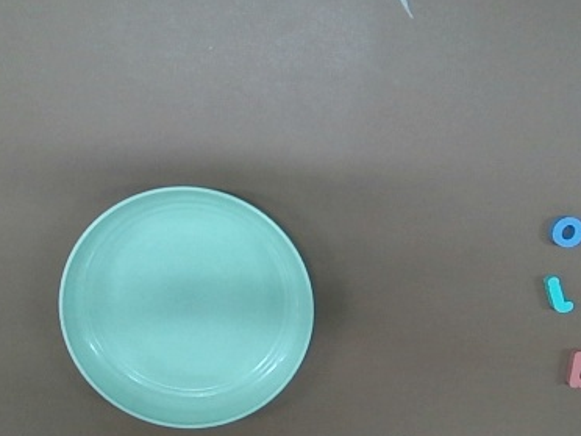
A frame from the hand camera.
breadth of the pale mint-green plate: 19.8 centimetres
the pale mint-green plate distance from viewpoint: 49.3 centimetres
